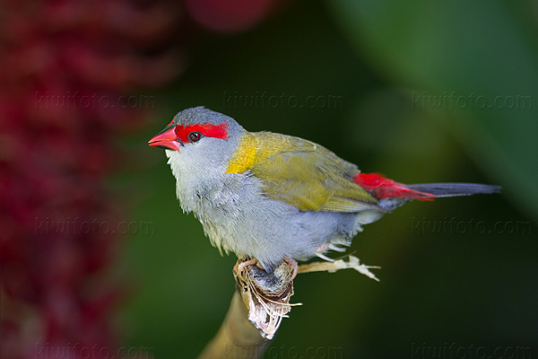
the small bird located at <278, 190> grip opening: 4.1 centimeters
the small bird located at <278, 190> max extent: 11.0 centimeters
